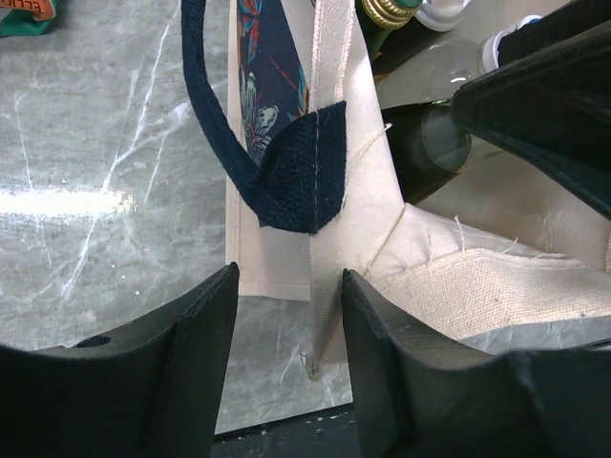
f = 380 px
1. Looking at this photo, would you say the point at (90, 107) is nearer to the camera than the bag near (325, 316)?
No.
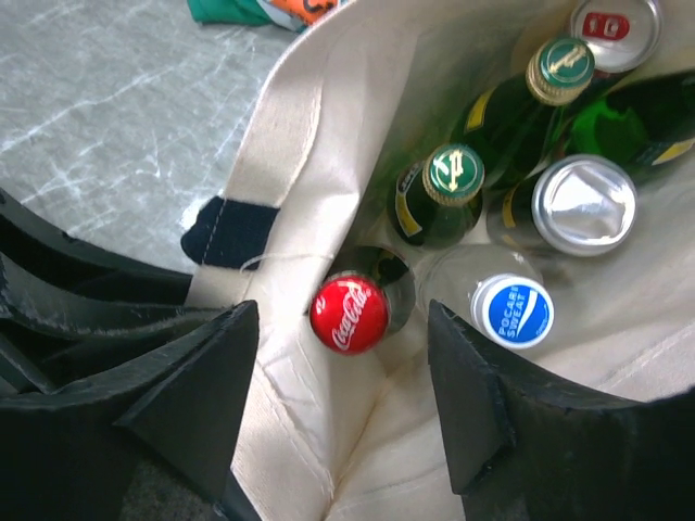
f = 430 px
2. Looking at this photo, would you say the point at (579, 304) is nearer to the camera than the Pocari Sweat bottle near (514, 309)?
No.
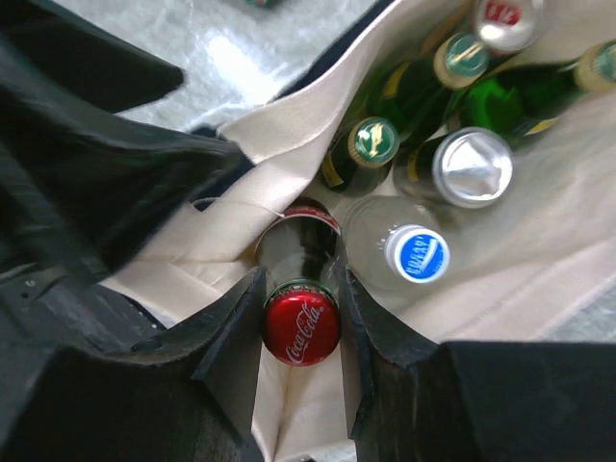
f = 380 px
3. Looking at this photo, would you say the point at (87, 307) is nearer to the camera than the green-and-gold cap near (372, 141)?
No.
